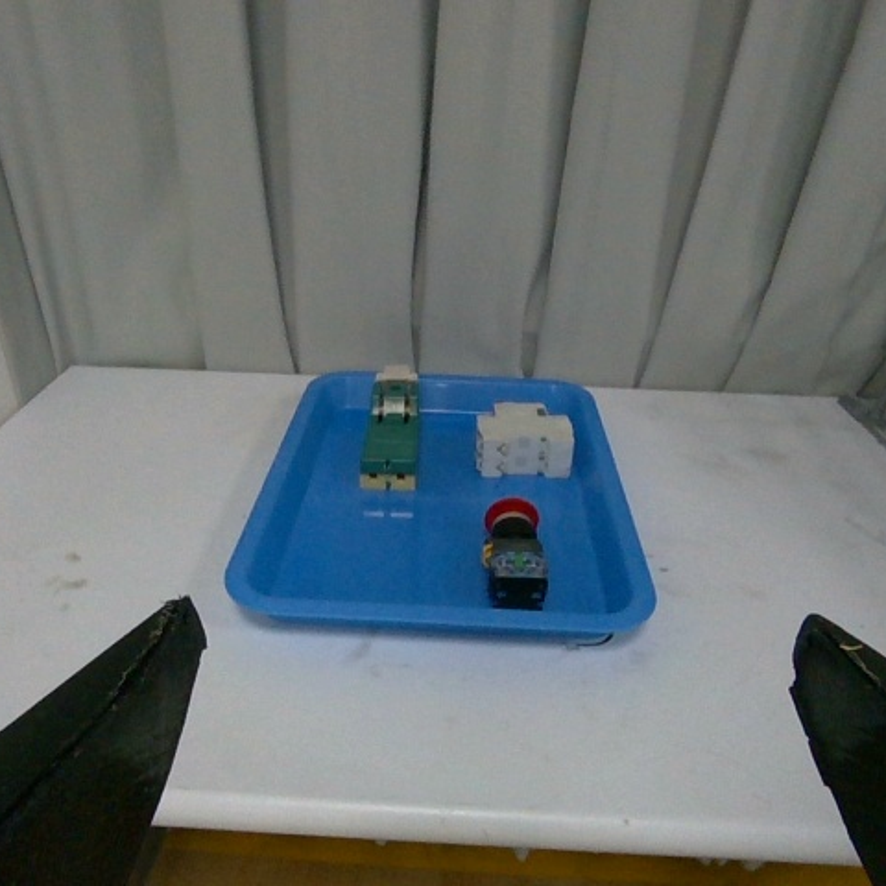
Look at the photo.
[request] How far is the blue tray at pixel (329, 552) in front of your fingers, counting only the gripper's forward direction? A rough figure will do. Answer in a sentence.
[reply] Looking down the gripper's axis, the fingertips are behind the blue tray at pixel (329, 552) by 34 cm.
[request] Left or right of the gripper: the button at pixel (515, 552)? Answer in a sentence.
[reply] Aligning the TCP with the button at pixel (515, 552) requires a shift to the right.
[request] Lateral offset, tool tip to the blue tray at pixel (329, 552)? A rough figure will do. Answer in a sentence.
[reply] The side offset from the fingertips to the blue tray at pixel (329, 552) works out to 7 cm to the left.
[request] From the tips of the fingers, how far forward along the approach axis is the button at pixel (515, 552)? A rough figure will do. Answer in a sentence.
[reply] The along-axis distance from the fingertips to the button at pixel (515, 552) works out to 30 cm.
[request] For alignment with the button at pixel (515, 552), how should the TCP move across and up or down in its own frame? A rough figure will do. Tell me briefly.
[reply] Move 5 cm to the right and 22 cm down.
